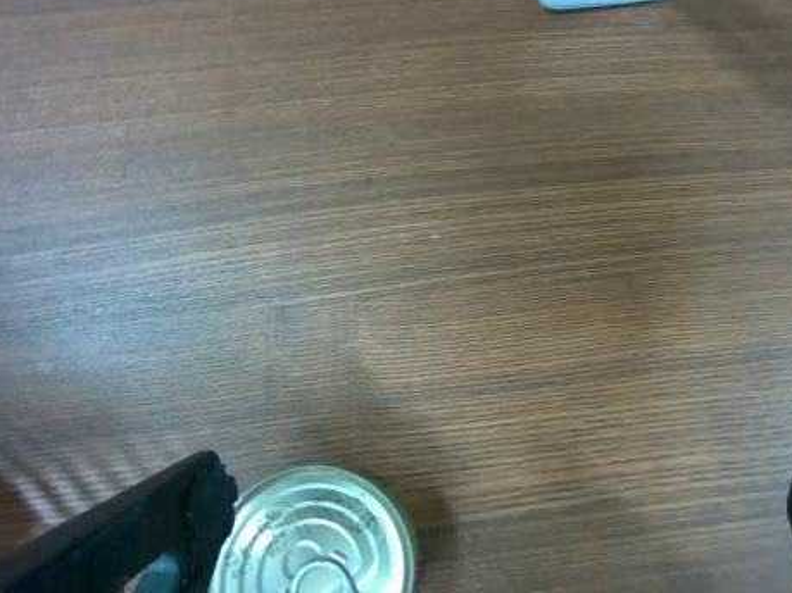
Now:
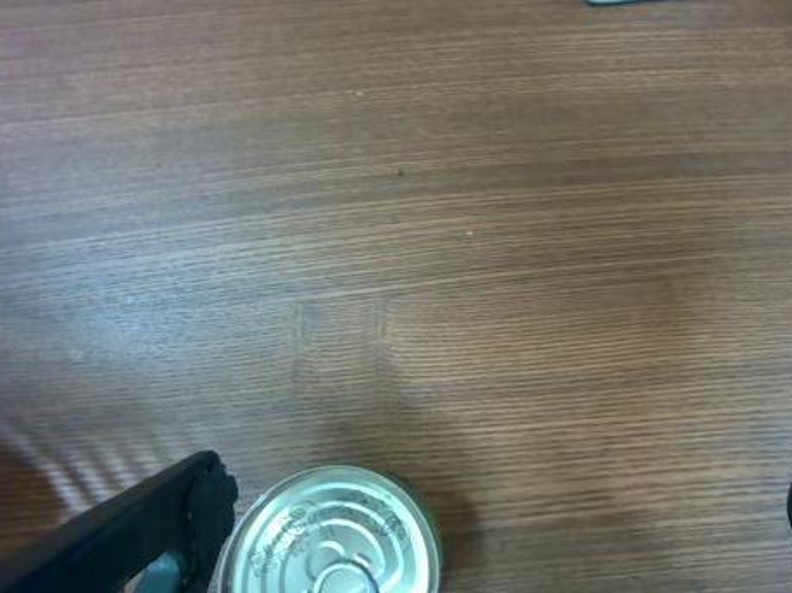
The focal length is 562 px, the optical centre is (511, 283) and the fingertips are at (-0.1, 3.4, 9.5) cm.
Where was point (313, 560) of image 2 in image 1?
[290, 560]
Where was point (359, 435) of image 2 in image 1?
[332, 436]
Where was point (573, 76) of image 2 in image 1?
[536, 81]
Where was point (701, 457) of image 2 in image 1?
[665, 446]
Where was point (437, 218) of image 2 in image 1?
[405, 222]
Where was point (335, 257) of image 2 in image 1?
[306, 263]
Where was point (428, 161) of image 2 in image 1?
[396, 166]
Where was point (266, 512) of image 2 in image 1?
[243, 515]
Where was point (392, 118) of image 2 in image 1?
[359, 125]
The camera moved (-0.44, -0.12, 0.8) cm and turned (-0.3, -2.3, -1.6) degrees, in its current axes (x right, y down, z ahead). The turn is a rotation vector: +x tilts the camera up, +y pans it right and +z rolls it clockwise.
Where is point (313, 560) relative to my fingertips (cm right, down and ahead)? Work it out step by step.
Same point in image 1: (290, 560)
Lens distortion: small
Corrected for the turn = (290, 560) rotated by (0.3, 2.3, 1.6) degrees = (309, 546)
Parallax in y = 546 - 560 = -14 px
Pixels from centre = 546 - 283 = 263 px
Depth = (focal length * move down - pixels from centre * move ahead) / parallax = (562 * (-0.12) - 263 * 0.8) / (-14) = (-67.44 - 210.4) / (-14) = -277.84 / (-14) = 19.8 cm
Right of the camera ≈ -7.1 cm
Down from the camera ≈ 9.9 cm
Offset = (right, down, depth) - fingertips = (-7.1, 9.9, 19.8) - (-0.1, 3.4, 9.5) = (-7.0, 6.5, 10.3) cm
Would closing now pinch that exact spot? no
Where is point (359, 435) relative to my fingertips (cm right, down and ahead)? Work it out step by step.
Same point in image 1: (332, 436)
Lens distortion: small
Corrected for the turn = (332, 436) rotated by (0.3, 2.3, 1.6) degrees = (353, 426)
Parallax in y = 426 - 435 = -9 px, too small to triangulate
Depth by eye ≈ 23.9 cm
Right of the camera = (x - centre x) * depth / focal length = (359 - 511) * 23.9 / 562 = -6.5 cm
Down from the camera = (y - centre y) * depth / focal length = (435 - 283) * 23.9 / 562 = 6.5 cm
Offset = (right, down, depth) - fingertips = (-6.5, 6.5, 23.9) - (-0.1, 3.4, 9.5) = (-6.4, 3.1, 14.4) cm
Would closing now pinch that exact spot? no
